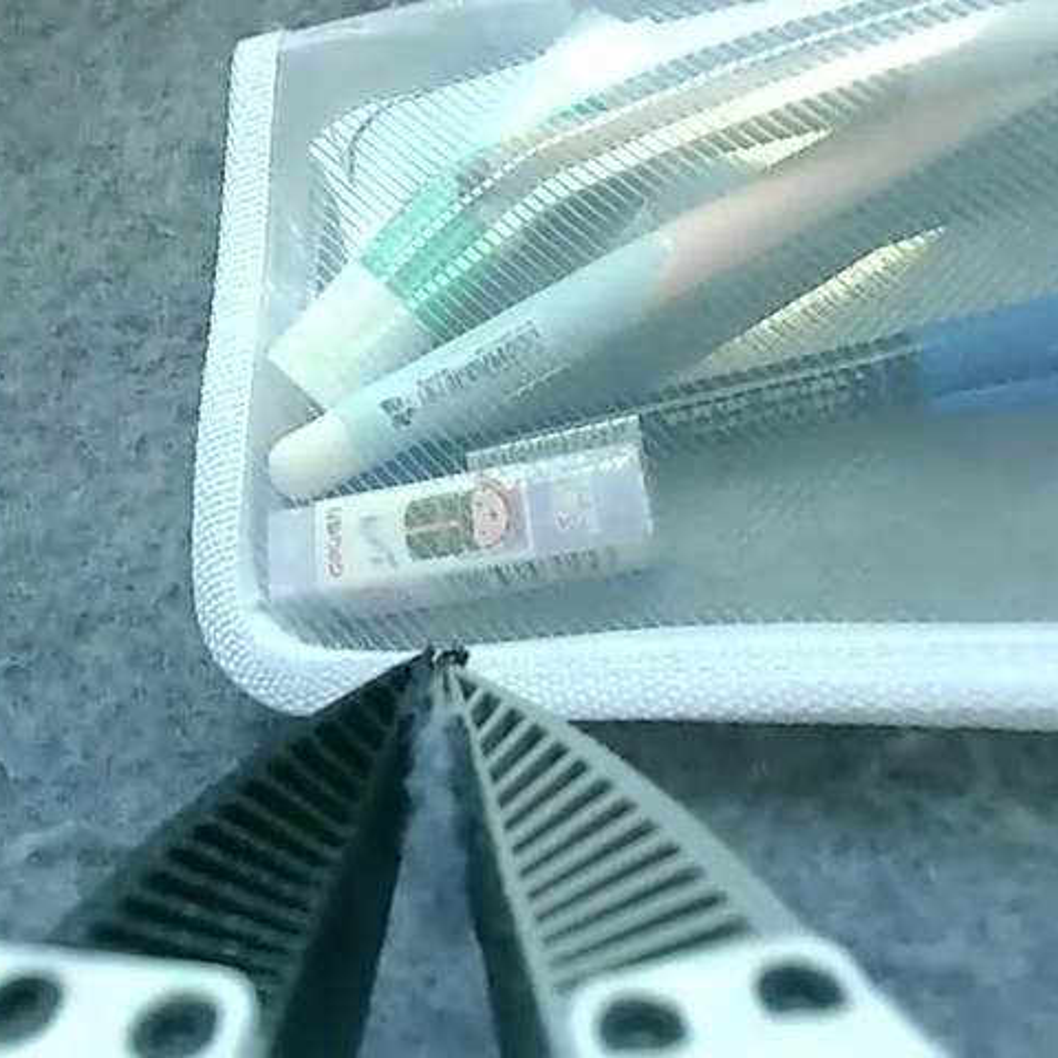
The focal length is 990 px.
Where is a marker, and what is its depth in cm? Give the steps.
Position in the image: (457, 391)
Opposite edges: (279, 489), (1018, 84)
Size in the image = √((1018 − 279)² + (489 − 84)²) = 843 px
True size ≈ 13.2 cm
Depth = focal length × true size / size in the image = 990 × 13.2 / 843 = 15.5 cm
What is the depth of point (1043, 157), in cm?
15.5
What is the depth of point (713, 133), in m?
0.16
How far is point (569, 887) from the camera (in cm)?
9.1
